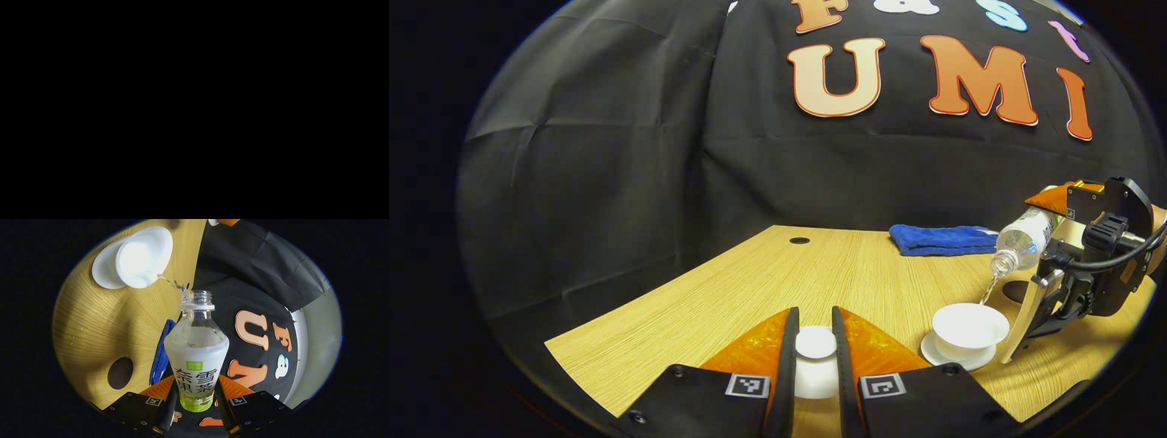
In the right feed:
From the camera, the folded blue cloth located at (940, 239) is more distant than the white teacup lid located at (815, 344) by 37.8cm.
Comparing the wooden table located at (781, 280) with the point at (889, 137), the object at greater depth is the point at (889, 137).
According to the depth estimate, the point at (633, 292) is 61.0cm from the camera.
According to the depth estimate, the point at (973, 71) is 38.4cm from the camera.
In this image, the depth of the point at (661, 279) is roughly 70.1cm.
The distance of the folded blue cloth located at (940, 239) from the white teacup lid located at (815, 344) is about 53.0cm.
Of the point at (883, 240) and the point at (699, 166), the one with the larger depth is the point at (699, 166).
